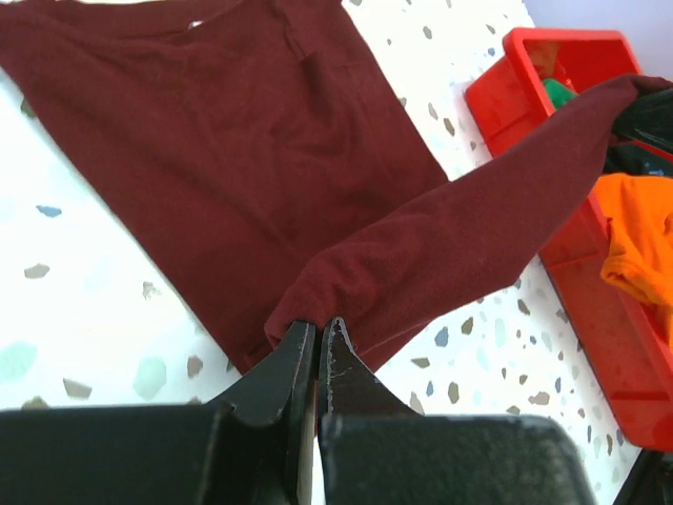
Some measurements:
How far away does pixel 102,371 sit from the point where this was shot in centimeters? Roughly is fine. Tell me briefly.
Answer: I'd estimate 20 cm.
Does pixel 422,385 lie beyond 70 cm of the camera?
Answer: Nope
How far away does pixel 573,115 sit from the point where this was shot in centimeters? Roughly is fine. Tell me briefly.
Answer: Estimated at 22 cm.
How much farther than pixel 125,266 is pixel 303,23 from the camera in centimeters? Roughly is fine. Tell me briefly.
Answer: It's 10 cm deeper.
